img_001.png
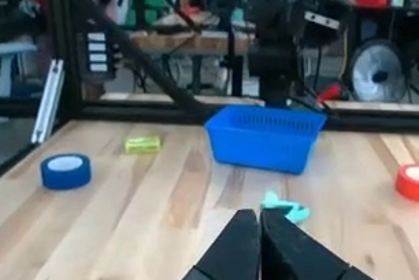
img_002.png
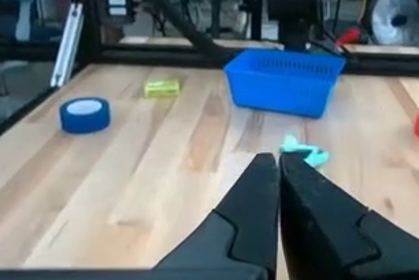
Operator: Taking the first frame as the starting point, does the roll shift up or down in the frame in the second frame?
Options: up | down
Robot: up
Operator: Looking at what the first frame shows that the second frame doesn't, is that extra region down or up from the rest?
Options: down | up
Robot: up
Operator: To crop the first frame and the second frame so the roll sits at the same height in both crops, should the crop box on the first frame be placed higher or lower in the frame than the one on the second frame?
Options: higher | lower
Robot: lower
